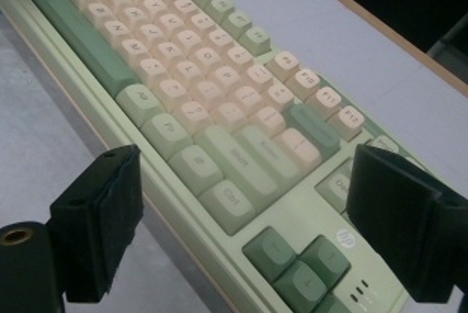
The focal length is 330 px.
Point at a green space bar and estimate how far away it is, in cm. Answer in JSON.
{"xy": [107, 67], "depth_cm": 17.5}
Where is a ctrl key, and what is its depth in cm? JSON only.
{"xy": [228, 206], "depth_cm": 14.6}
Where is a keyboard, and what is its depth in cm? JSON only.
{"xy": [183, 85], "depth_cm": 19.0}
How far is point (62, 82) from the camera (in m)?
0.186
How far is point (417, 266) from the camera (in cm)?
7.5
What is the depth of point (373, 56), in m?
0.354
